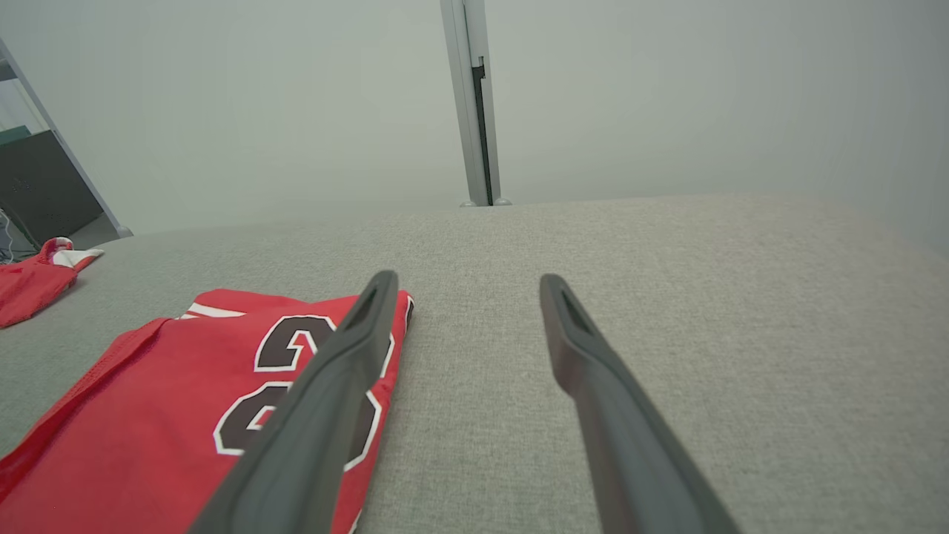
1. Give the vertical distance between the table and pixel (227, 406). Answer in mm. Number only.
26
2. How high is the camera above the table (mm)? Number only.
179
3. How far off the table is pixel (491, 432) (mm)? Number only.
0
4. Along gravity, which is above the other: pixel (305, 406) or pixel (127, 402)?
pixel (305, 406)
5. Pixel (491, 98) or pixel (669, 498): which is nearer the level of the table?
pixel (491, 98)
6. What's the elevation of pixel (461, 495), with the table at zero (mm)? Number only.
0
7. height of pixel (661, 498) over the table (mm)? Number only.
118
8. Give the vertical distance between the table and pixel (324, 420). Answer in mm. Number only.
123
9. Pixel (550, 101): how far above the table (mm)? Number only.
38
